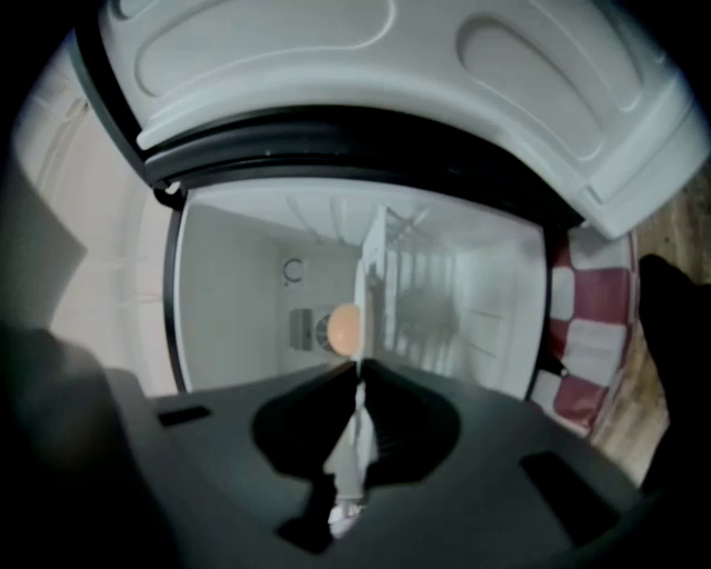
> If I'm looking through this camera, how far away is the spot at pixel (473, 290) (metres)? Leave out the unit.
0.269
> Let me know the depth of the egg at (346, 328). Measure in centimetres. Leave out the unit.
14.9
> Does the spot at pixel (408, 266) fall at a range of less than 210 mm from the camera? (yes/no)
no
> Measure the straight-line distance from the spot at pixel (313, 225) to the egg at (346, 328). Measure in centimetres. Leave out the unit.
13.2
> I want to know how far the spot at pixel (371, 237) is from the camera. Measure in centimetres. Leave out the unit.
19.4
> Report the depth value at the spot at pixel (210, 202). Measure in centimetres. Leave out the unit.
12.6
